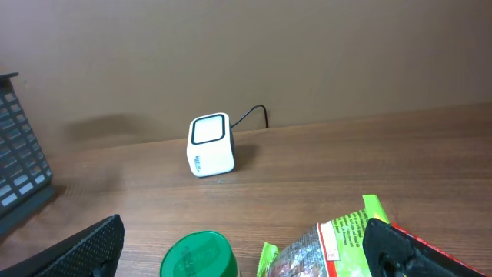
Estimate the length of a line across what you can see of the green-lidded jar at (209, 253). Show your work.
Physical size ≈ 6.6 cm
Edge pixels: (165, 253), (234, 253)
Apparent size = 234 - 165 = 69 px
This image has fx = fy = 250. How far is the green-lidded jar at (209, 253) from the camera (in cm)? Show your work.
Distance from the camera = focal length · physical size / apparent size = 250 · 6.6 / 69 = 23.9 cm
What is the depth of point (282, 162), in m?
0.484
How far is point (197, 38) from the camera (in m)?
0.583
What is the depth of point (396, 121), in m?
0.529
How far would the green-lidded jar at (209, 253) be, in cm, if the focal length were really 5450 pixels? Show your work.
Distance from the camera = focal length · physical size / apparent size = 5450 · 6.6 / 69 = 521.3 cm
